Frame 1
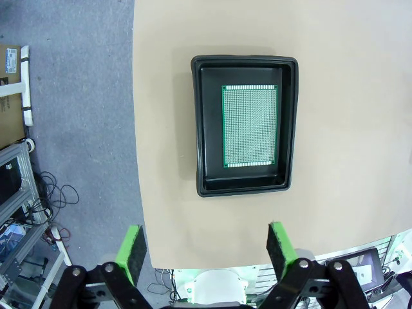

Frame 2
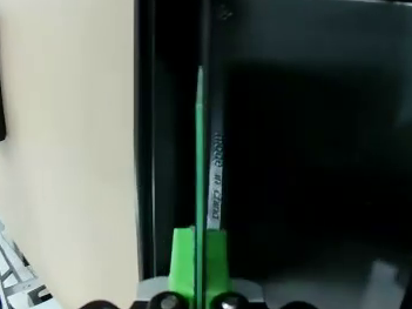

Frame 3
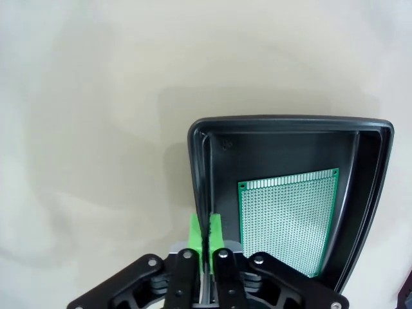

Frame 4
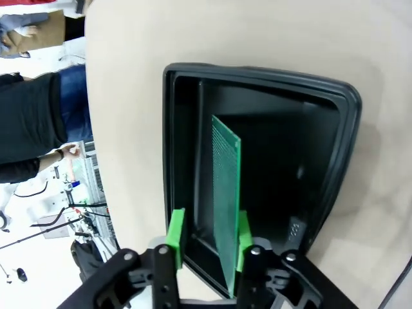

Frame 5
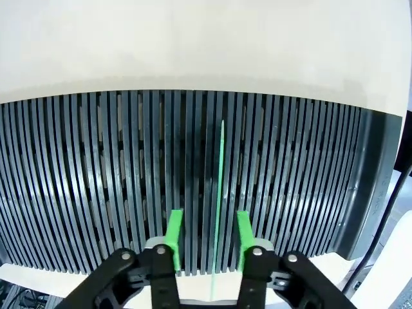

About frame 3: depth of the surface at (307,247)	18 cm
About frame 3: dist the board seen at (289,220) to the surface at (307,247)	4 cm
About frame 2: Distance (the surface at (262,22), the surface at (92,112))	18 cm
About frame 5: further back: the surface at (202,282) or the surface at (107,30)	The surface at (202,282)
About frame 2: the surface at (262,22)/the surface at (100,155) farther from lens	The surface at (100,155)
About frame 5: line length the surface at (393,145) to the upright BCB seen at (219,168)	19 cm
